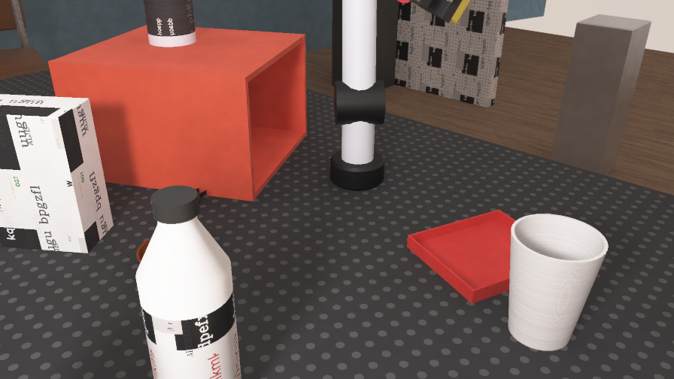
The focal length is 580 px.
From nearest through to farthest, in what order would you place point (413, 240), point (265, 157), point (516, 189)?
point (413, 240), point (516, 189), point (265, 157)

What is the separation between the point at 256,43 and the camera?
861mm

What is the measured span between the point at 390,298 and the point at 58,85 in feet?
1.72

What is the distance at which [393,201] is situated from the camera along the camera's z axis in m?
0.78

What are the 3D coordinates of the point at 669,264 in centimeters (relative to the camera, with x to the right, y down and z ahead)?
(37.6, 8.4, 65.7)

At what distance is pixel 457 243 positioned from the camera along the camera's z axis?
2.255ft

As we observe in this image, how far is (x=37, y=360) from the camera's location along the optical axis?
51.5cm

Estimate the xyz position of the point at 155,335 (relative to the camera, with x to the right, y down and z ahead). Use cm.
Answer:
(-12.6, 10.1, 40.3)

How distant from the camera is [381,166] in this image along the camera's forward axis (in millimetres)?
812

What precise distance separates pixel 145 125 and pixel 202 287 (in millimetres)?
443

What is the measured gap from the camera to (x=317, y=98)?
1173mm

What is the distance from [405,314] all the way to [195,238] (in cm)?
26.4

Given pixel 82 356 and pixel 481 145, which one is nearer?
pixel 82 356

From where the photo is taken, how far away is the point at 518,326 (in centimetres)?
53.5

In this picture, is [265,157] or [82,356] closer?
[82,356]

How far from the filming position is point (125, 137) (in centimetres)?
78.6

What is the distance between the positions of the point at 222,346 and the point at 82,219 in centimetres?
31.7
